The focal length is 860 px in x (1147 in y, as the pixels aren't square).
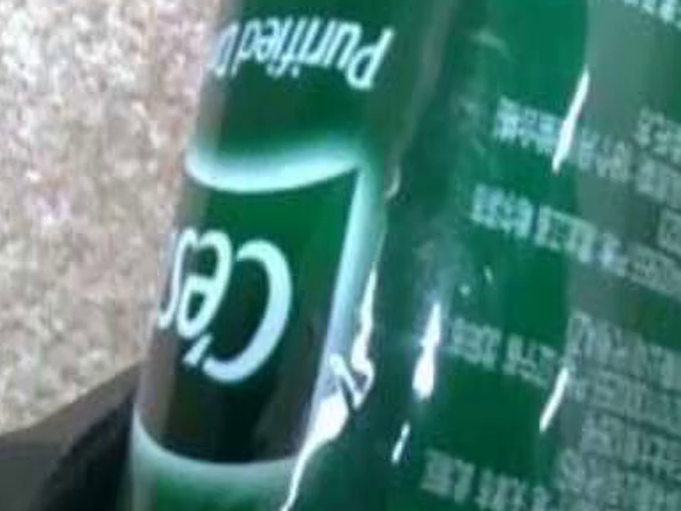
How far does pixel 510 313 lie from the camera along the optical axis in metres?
0.074

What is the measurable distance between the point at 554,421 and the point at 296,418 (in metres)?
0.023

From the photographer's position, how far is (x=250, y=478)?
81mm

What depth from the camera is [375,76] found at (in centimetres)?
8.1

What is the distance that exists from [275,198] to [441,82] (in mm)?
18

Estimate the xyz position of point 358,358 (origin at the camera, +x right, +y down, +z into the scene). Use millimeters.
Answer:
(2, 7, 77)

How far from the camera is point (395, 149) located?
79 millimetres

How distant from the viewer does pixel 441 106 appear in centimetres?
7.8

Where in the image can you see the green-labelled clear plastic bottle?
(478, 327)

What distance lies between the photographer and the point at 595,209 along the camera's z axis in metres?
0.075

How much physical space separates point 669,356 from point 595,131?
1.7cm

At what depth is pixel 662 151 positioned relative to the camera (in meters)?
0.076

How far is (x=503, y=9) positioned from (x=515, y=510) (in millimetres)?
34

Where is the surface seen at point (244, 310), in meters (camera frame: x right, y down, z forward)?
(-0.009, 0.004, 0.084)

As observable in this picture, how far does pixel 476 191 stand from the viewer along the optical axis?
76mm
